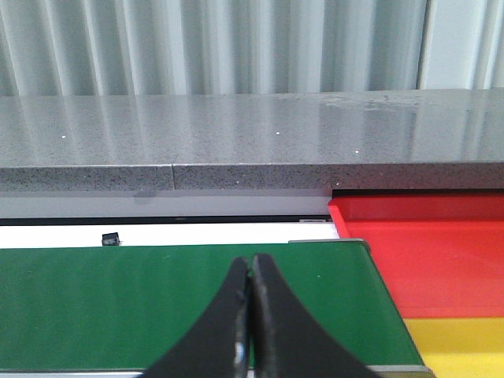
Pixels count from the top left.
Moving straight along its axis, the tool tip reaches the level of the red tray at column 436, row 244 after 33.5cm.
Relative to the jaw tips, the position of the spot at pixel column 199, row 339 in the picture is lower.
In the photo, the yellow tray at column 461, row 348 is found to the right of the gripper.
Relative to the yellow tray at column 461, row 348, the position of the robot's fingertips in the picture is higher.
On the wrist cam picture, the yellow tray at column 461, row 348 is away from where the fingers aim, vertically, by 17.8cm down.
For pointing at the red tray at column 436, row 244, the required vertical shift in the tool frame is down.
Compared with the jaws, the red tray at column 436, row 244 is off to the right.
